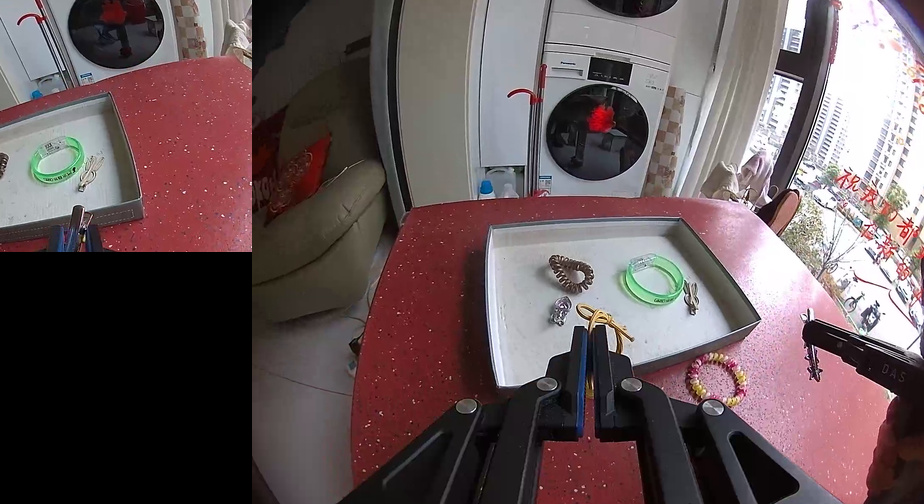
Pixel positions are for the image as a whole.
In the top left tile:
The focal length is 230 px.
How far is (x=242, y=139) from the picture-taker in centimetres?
29.8

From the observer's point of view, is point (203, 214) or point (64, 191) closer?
point (203, 214)

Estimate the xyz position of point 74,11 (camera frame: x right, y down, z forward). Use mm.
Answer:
(-224, -594, 1066)

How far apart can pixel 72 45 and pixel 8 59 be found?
0.337 metres

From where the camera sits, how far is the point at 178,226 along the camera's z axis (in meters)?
0.217

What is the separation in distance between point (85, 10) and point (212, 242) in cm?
115.7

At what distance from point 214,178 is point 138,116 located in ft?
0.525

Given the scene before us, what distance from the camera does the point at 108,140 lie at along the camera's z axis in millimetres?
328

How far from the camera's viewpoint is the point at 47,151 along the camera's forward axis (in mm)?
321

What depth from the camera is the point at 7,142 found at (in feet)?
1.229

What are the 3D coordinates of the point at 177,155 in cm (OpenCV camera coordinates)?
(6.7, 3.5, 29.3)

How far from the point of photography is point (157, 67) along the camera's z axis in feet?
1.628

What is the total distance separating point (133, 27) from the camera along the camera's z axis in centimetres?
116.9

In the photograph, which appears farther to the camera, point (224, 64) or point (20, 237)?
point (224, 64)

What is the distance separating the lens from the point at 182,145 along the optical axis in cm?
30.5

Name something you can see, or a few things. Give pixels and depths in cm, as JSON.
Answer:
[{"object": "red speckled table", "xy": [229, 199], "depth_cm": 23.1}, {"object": "metal hair clip", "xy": [76, 219], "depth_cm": 12.0}]

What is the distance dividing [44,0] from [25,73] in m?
0.457

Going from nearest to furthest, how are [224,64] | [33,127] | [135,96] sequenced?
[33,127]
[135,96]
[224,64]
